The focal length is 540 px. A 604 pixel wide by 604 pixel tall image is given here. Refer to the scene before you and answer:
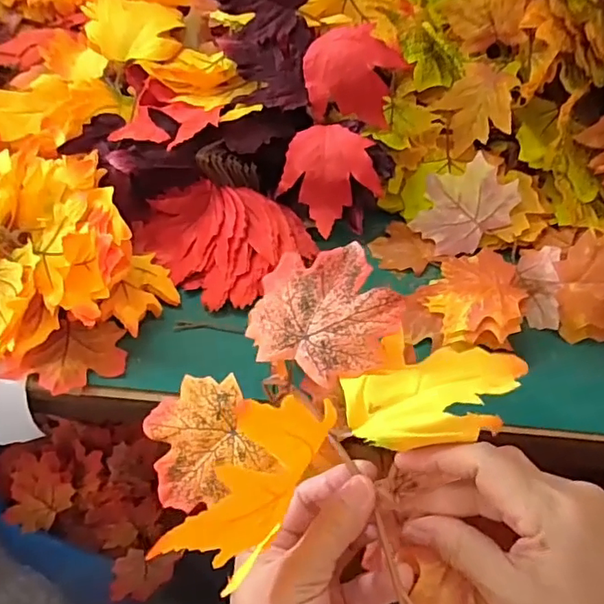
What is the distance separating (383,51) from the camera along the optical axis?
0.451 metres

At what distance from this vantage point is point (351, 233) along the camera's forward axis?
503 mm

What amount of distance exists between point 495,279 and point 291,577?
0.301 meters

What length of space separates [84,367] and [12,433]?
0.098 metres

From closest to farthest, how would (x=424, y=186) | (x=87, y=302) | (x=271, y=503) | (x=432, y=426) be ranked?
(x=271, y=503)
(x=432, y=426)
(x=87, y=302)
(x=424, y=186)

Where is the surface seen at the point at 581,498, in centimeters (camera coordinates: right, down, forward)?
(11.8, 8.3, 22.8)

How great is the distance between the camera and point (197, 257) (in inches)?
18.67

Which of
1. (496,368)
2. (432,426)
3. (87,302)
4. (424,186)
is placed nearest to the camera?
(432,426)

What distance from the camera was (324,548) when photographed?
24.6cm

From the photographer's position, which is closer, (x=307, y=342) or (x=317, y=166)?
(x=307, y=342)

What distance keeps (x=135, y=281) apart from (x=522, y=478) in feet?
1.141

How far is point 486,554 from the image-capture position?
9.66 inches

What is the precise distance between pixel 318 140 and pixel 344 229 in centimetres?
8.6

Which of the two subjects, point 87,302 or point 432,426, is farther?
point 87,302

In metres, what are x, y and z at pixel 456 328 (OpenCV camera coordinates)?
(0.123, 0.021, 0.428)

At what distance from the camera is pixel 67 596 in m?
0.817

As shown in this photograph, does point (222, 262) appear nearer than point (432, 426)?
No

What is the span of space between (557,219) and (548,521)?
339 millimetres

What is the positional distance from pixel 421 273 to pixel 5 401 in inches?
14.26

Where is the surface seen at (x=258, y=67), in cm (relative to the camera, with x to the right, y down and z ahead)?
(-3.9, -21.2, 48.6)

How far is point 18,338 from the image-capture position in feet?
1.377

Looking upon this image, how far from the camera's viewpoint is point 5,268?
0.432 meters

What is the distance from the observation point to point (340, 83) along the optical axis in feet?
1.542
